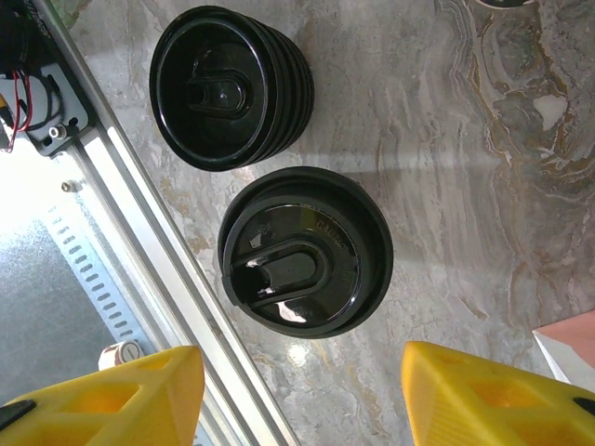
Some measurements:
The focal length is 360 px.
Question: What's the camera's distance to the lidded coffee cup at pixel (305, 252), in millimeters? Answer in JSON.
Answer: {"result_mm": 167}

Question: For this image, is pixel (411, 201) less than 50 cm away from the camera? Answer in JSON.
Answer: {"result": true}

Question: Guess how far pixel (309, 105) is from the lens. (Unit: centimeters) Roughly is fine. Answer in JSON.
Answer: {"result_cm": 24}

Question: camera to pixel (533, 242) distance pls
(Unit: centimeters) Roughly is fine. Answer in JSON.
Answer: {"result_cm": 25}

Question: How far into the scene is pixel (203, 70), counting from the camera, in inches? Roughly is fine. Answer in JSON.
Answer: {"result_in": 9}

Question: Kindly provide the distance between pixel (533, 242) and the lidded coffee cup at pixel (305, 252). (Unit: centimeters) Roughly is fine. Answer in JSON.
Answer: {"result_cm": 19}

